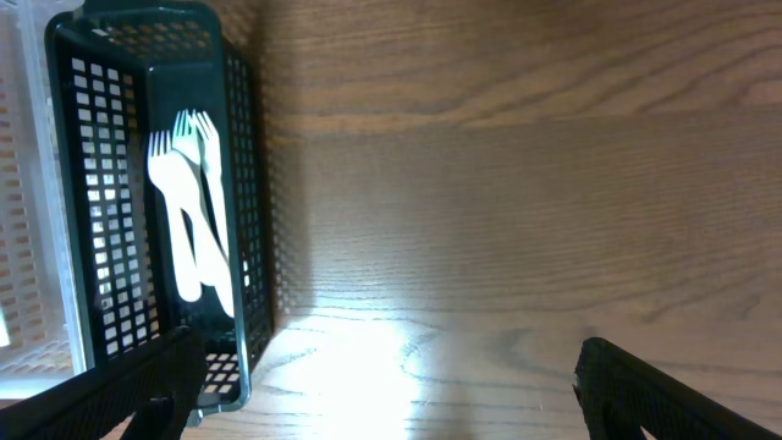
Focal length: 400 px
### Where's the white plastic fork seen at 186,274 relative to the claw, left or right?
left

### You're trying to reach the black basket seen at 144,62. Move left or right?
left

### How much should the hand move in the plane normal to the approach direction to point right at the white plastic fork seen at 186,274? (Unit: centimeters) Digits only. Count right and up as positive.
[-18.7, -12.7]

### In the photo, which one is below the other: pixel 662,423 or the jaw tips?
pixel 662,423

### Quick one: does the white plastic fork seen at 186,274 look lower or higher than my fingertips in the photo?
higher

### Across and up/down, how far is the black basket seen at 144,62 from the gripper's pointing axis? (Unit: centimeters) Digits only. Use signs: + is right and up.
[-21.2, 5.2]

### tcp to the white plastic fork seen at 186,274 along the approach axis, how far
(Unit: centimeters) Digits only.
23.7

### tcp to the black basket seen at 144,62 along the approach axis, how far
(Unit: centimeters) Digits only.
29.2

